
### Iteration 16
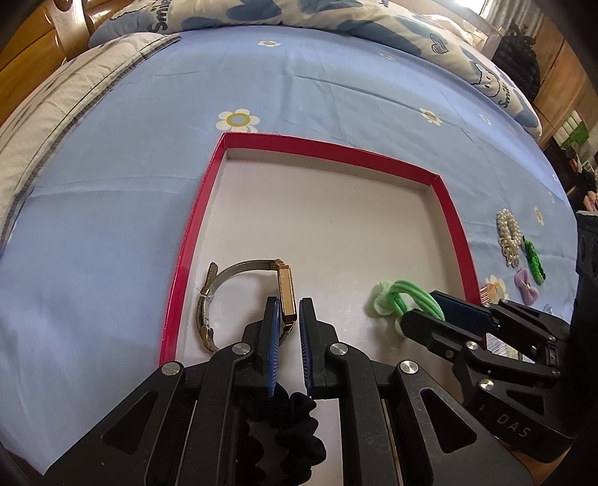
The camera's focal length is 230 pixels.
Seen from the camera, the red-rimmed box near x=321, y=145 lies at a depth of 7.2 in.

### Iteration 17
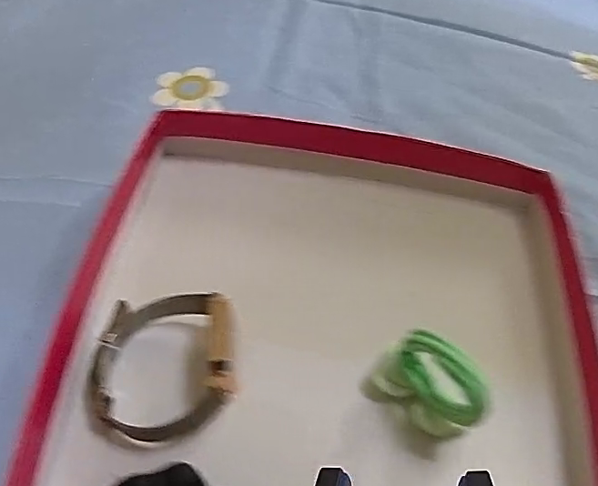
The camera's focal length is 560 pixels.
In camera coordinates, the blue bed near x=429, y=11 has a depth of 16.9 in.
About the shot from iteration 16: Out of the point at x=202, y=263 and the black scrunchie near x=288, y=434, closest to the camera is the black scrunchie near x=288, y=434.
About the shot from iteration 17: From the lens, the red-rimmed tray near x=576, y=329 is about 8.8 in away.
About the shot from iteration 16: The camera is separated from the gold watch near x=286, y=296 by 4.8 in.
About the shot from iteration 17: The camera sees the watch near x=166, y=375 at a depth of 8.5 in.
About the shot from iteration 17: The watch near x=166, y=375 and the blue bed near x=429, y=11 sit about 14.2 in from each other.
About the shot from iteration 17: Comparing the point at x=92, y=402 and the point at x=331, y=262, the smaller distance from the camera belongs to the point at x=92, y=402.
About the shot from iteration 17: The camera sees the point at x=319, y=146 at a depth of 11.5 in.
